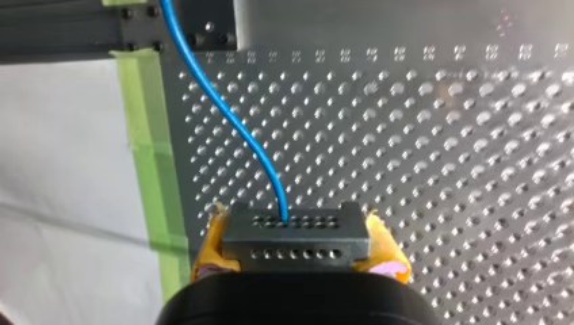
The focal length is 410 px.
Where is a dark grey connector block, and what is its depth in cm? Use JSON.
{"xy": [295, 230], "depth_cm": 11.4}
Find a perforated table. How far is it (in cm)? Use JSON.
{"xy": [440, 136], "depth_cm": 30.3}
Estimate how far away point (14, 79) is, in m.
0.459
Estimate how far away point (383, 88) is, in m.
0.307
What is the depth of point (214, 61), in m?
0.353
